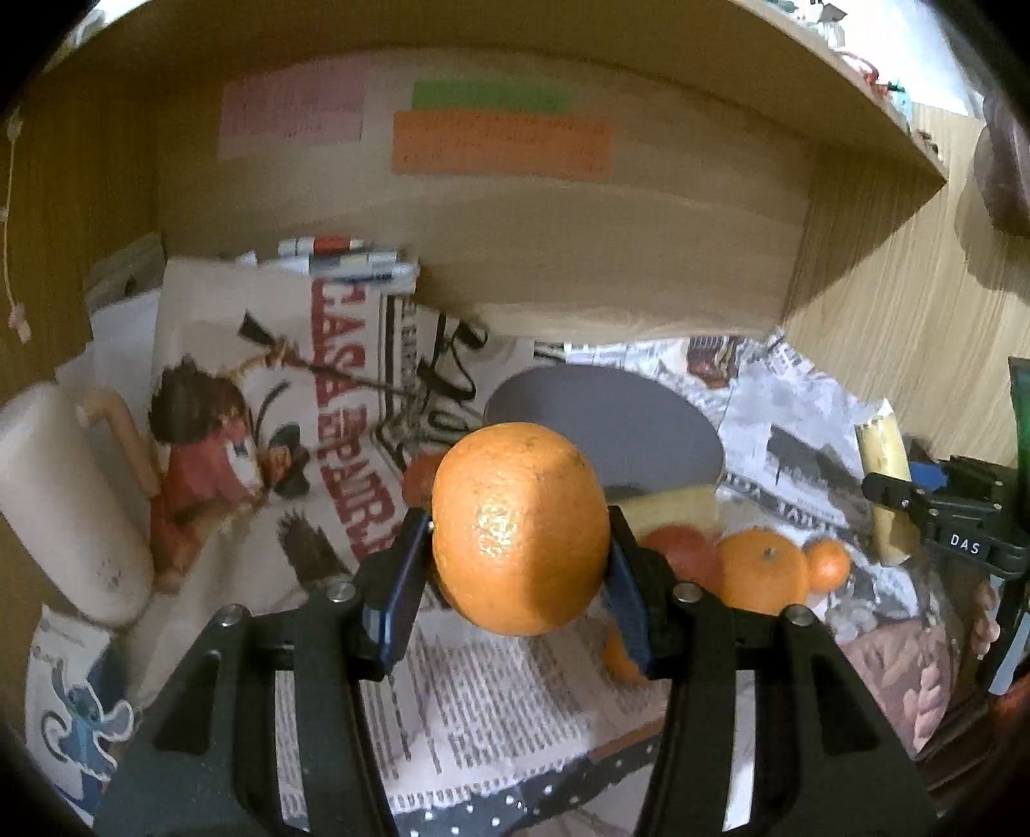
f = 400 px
the orange near (x=520, y=512) physical width	4 centimeters
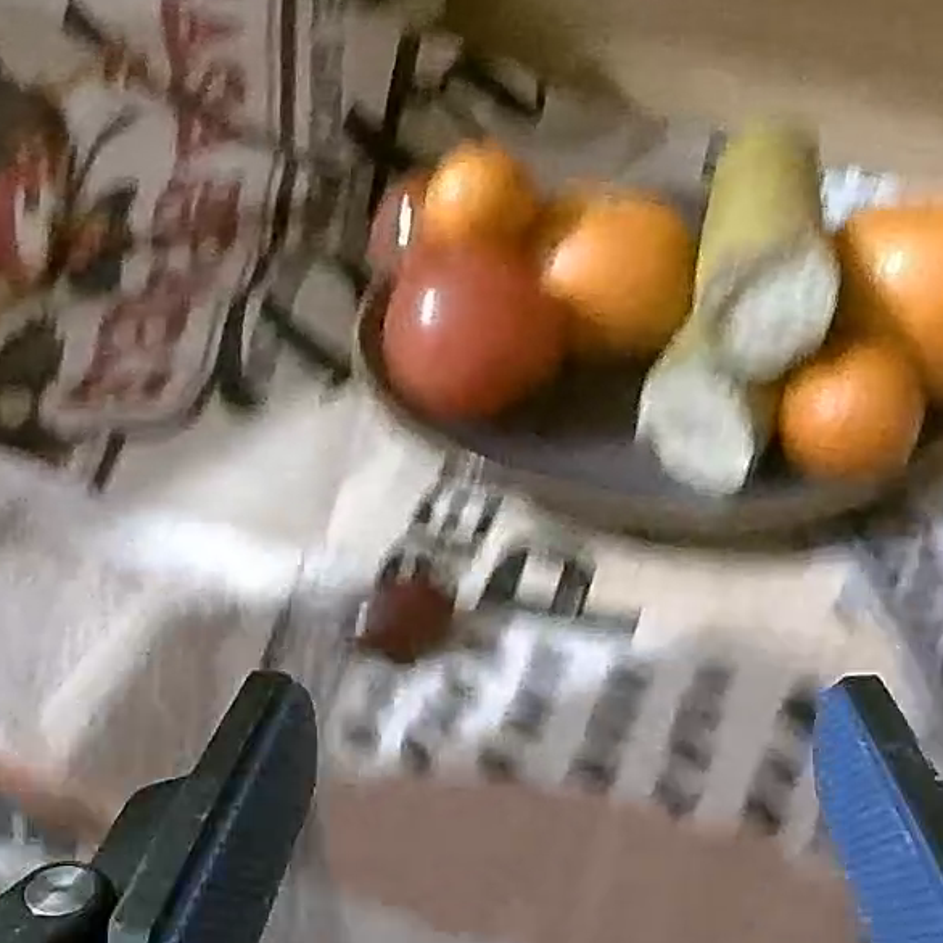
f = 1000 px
the red tomato near (x=475, y=335) physical width	5 centimeters
